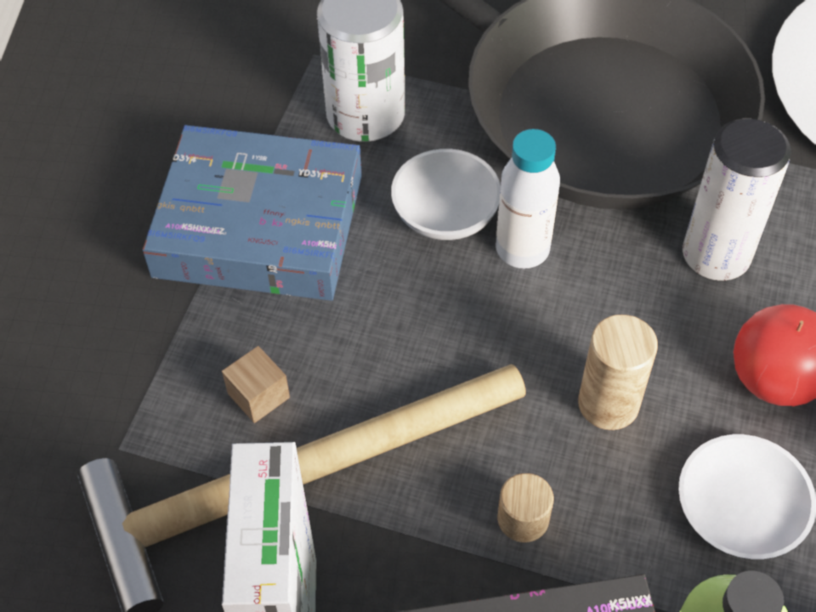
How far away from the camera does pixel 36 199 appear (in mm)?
1027

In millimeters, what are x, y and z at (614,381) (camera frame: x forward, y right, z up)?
(848, 139, -51)

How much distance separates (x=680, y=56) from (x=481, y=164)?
8.85 inches

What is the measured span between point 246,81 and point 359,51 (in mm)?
168

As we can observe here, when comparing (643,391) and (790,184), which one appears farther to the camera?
(790,184)

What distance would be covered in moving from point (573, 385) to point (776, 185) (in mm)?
202

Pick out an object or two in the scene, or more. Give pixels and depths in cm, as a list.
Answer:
- can (735, 198): 88.8 cm
- pan (612, 90): 108.0 cm

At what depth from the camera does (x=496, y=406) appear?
90.6 centimetres

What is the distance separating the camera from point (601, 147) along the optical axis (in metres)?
1.045

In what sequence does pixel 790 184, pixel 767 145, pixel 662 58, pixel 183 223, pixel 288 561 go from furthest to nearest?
1. pixel 662 58
2. pixel 790 184
3. pixel 183 223
4. pixel 767 145
5. pixel 288 561

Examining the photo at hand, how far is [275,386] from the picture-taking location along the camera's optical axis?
2.940 feet

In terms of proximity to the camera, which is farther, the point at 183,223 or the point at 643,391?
the point at 183,223

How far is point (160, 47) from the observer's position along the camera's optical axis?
1120 millimetres

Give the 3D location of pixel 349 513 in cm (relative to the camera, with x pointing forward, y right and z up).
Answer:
(87.1, -4.0, -14.3)

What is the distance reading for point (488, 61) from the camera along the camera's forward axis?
1063 mm

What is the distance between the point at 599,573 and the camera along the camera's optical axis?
2.776 feet

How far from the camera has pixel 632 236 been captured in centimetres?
100.0

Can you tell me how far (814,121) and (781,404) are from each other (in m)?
0.281
